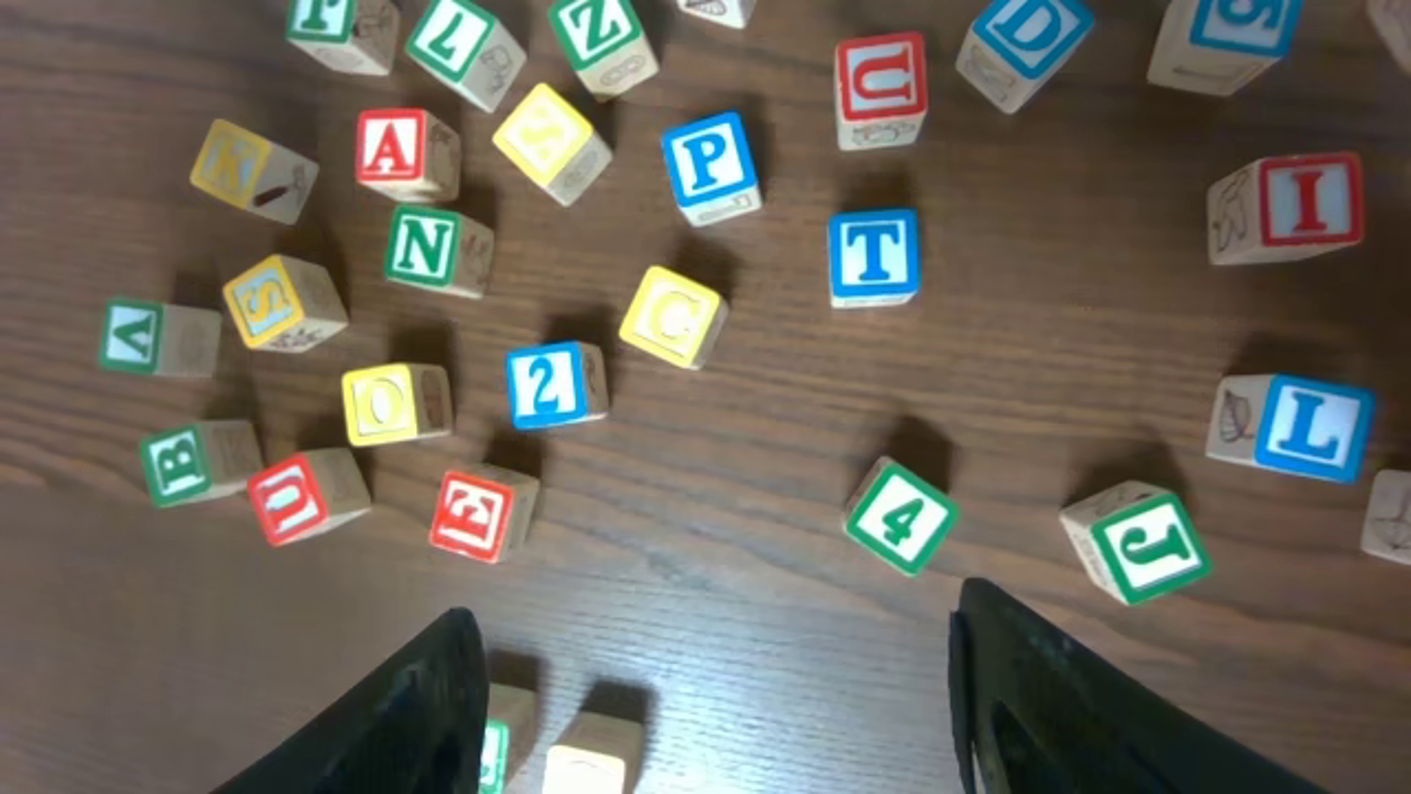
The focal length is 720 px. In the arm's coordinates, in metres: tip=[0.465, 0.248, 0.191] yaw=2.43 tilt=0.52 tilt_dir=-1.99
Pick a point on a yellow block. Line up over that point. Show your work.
Yellow block: pixel (545, 131)
Going straight down, the gripper lands at: (780, 513)
Error right in the image ~ -0.086 m
Error up in the image ~ 0.145 m
Image right, in the arm's axes = (cos(yaw), sin(yaw)) = (cos(2.43), sin(2.43)) = (-0.757, 0.653)
Image up, in the arm's axes = (-sin(yaw), cos(yaw)) = (-0.653, -0.757)
Move = error right * image right + error up * image up = -0.086 * (-0.757, 0.653) + 0.145 * (-0.653, -0.757) = (-0.030, -0.166) m
Target = tip + move = (0.465, 0.248) + (-0.030, -0.166) = (0.435, 0.082) m
Length of the move = sqrt((-0.030)**2 + (-0.166)**2) = 0.169 m
Lined up before moving (within 0.02 m)? 0.169 >= 0.02, so no
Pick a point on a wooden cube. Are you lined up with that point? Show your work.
Wooden cube: pixel (248, 168)
Going straight down, the gripper lands at: (780, 513)
Error right in the image ~ -0.216 m
Error up in the image ~ 0.140 m
Image right, in the arm's axes = (cos(yaw), sin(yaw)) = (cos(2.43), sin(2.43)) = (-0.757, 0.653)
Image up, in the arm's axes = (-sin(yaw), cos(yaw)) = (-0.653, -0.757)
Move = error right * image right + error up * image up = -0.216 * (-0.757, 0.653) + 0.140 * (-0.653, -0.757) = (0.072, -0.247) m
Target = tip + move = (0.465, 0.248) + (0.072, -0.247) = (0.537, 0.001) m
Length of the move = sqrt(0.072**2 + (-0.247)**2) = 0.257 m
Lined up (within 0.02 m)? 0.257 >= 0.02, so no
